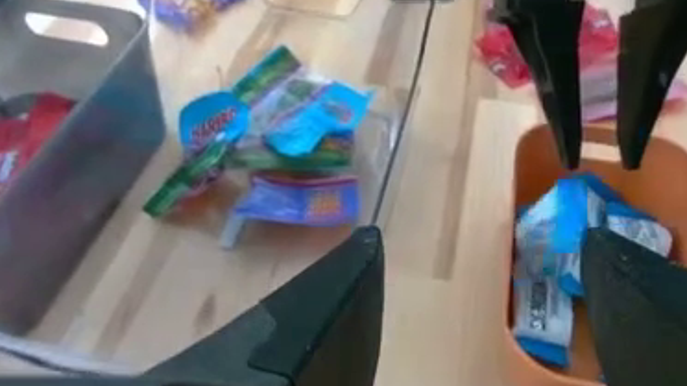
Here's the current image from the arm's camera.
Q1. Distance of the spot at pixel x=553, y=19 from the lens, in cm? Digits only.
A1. 21.9

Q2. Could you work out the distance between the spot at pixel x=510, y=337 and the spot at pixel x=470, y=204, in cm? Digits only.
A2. 12.9

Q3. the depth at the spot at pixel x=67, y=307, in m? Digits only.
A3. 0.348

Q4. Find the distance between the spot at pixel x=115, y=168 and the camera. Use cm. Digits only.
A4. 37.2

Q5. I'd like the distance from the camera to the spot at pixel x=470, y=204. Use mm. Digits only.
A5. 372

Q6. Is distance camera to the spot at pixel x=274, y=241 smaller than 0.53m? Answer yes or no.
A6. yes

